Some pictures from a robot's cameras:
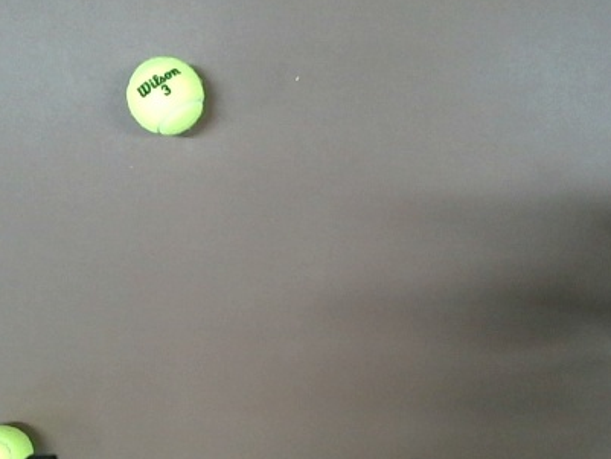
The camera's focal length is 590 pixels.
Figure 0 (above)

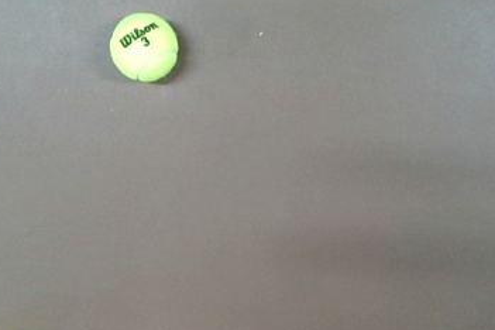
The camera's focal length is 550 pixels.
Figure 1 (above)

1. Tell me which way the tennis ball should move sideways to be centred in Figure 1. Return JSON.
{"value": "right"}
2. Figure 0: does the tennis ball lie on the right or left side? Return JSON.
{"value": "left"}
